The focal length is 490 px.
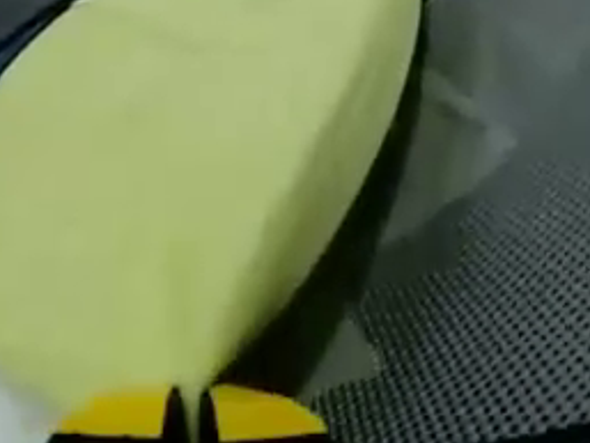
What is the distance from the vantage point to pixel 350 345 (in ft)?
0.640

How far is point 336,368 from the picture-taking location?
18.9cm

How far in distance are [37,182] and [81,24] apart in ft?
0.411

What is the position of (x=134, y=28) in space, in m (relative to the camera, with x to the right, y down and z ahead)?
(-0.091, -0.114, 0.257)

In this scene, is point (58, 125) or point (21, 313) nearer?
point (21, 313)

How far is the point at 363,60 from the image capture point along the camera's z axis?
0.205 metres

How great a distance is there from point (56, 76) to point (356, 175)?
0.545 ft

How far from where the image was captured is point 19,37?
23.6 centimetres

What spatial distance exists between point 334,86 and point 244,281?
9.5 cm

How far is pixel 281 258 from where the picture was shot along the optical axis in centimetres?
15.3

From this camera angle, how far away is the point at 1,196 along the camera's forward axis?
17.4 cm

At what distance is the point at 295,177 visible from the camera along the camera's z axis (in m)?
0.168

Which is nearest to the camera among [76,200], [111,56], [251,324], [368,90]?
[251,324]

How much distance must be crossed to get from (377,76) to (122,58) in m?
0.135

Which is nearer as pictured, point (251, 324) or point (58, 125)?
point (251, 324)

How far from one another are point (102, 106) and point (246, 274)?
121 millimetres

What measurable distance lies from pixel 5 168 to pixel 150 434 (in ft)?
0.493

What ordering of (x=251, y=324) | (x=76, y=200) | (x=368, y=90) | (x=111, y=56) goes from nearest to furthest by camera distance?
1. (x=251, y=324)
2. (x=76, y=200)
3. (x=368, y=90)
4. (x=111, y=56)

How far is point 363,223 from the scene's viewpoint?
0.746 feet

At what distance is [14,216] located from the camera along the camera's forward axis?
0.169 meters

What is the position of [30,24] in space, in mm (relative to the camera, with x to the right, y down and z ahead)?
(-156, -120, 243)

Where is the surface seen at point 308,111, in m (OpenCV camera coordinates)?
(0.006, -0.043, 0.189)
